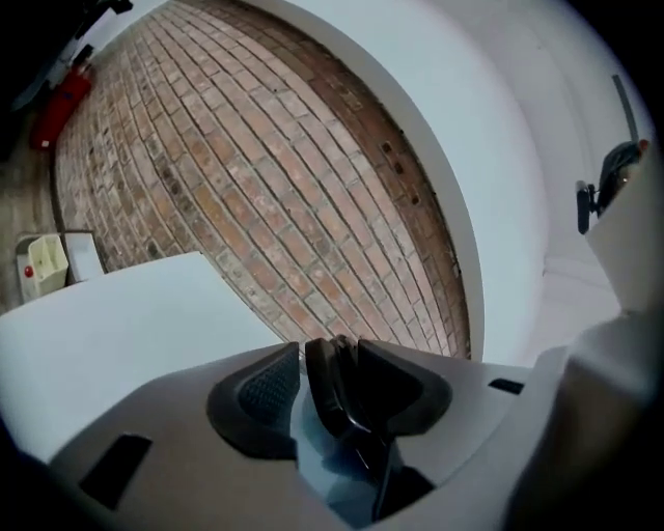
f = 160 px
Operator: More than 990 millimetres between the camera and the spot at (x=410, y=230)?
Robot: No.
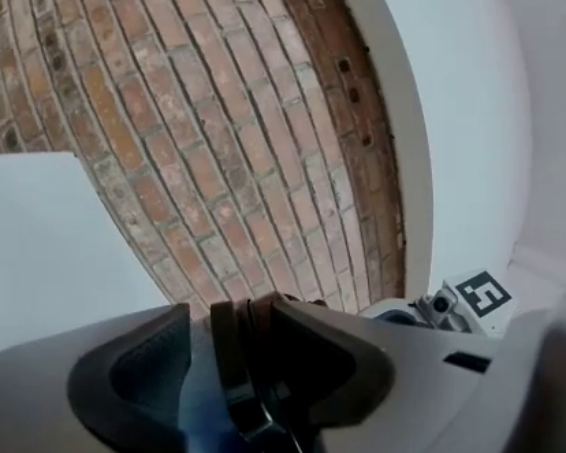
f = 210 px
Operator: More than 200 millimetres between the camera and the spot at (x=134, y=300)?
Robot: Yes.
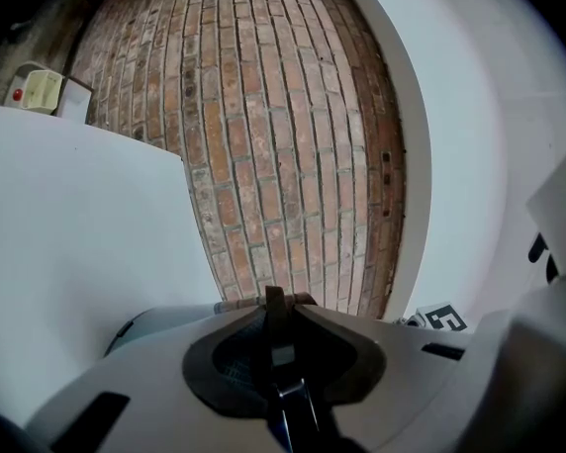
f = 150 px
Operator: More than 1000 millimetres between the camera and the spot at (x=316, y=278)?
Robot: No.
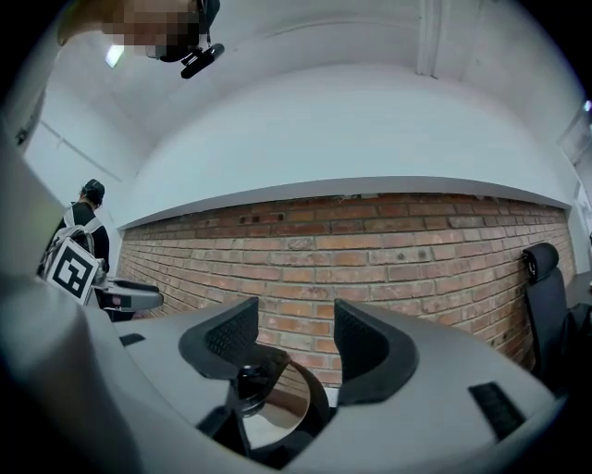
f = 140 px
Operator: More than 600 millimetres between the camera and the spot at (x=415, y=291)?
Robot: No.
